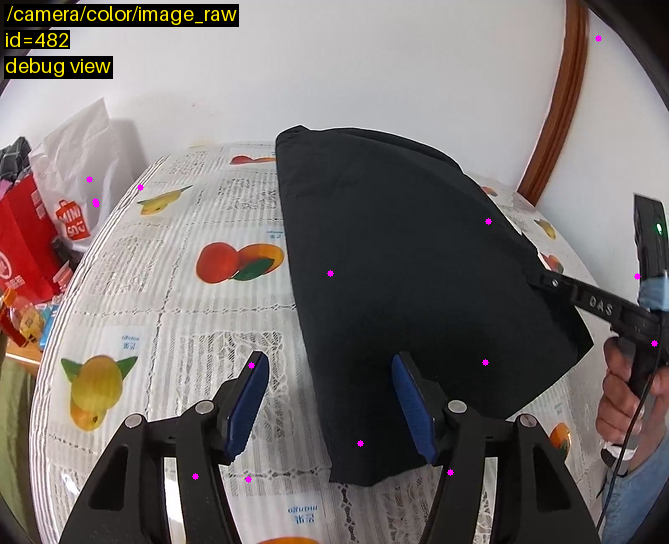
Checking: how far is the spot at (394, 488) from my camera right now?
11.7 centimetres
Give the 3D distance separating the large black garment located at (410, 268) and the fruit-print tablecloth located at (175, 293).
18.1 centimetres
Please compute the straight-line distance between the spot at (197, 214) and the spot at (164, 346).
16.3 centimetres
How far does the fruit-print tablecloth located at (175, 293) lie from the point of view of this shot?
18.6 centimetres
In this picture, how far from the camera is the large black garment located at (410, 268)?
15.8 centimetres
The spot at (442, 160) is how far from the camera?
27.0 centimetres
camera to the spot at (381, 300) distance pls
14.4 centimetres
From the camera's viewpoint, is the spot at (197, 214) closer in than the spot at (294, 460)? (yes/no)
no
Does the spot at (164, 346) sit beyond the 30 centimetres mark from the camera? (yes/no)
no
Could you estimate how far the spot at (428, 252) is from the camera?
16.8 centimetres
